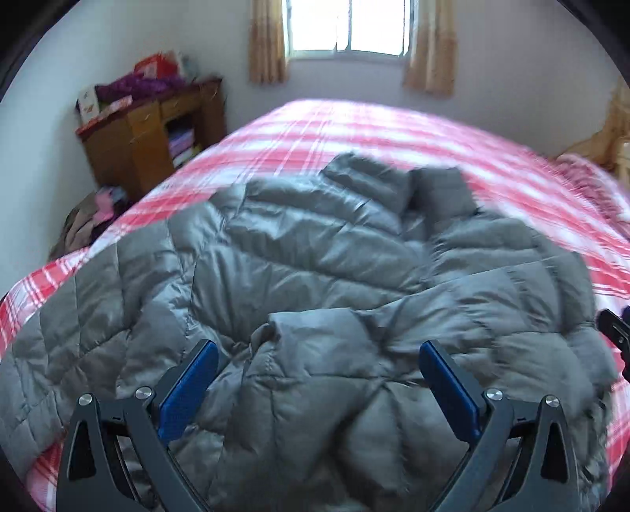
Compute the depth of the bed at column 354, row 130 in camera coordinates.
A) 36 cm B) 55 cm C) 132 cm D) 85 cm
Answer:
B)
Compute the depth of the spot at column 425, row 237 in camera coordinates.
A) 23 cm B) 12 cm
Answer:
A)
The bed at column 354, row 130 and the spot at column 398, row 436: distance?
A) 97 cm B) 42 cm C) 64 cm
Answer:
C)
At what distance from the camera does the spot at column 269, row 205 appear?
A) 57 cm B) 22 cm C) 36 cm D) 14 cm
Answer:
B)
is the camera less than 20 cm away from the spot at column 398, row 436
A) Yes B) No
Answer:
A)
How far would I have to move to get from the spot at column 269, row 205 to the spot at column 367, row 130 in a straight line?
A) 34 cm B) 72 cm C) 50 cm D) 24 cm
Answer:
C)
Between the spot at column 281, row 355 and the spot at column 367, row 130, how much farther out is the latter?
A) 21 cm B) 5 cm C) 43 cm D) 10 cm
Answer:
C)
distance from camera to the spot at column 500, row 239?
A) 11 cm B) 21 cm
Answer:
B)
